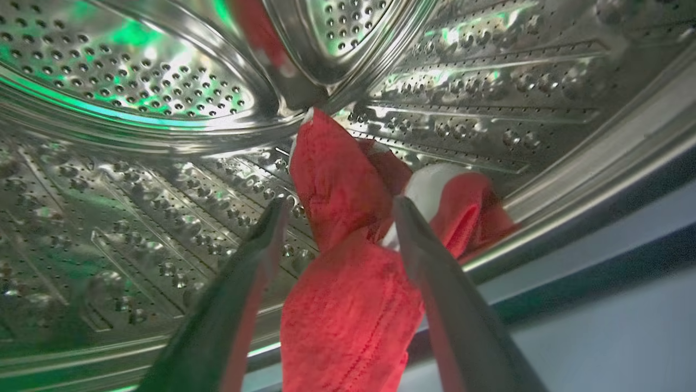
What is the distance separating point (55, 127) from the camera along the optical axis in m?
0.267

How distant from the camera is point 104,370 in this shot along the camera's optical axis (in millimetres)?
136

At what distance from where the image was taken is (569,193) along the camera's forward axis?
0.129m

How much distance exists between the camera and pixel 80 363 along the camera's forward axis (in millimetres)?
132

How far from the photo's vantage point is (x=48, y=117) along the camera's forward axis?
262 millimetres

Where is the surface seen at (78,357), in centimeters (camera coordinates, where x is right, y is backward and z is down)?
(-14.2, -13.3, 9.1)

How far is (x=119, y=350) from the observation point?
0.147 meters

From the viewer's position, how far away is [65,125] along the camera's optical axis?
268 millimetres

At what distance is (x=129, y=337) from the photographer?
0.509ft
